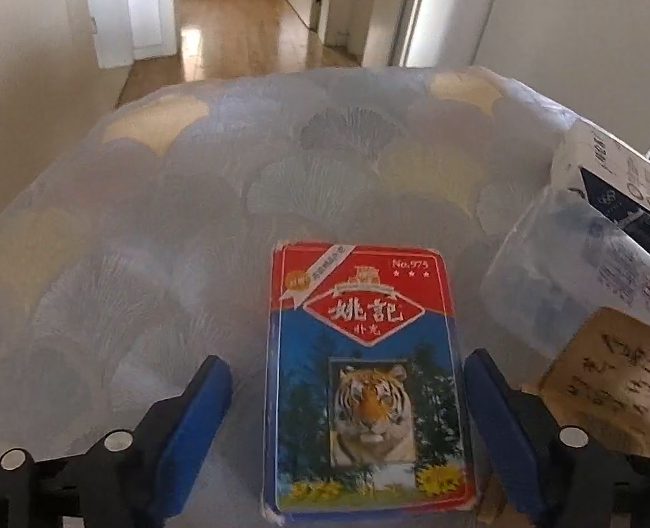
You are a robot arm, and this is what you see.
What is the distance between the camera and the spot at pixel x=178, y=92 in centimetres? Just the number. 22.3
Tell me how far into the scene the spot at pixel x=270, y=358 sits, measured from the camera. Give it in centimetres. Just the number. 11.8
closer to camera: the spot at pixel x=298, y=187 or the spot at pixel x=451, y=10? spot at pixel x=298, y=187
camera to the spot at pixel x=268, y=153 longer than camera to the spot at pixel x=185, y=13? Nope
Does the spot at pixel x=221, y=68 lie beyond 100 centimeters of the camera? Yep
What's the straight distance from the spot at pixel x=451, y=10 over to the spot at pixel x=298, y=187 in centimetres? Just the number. 84.9
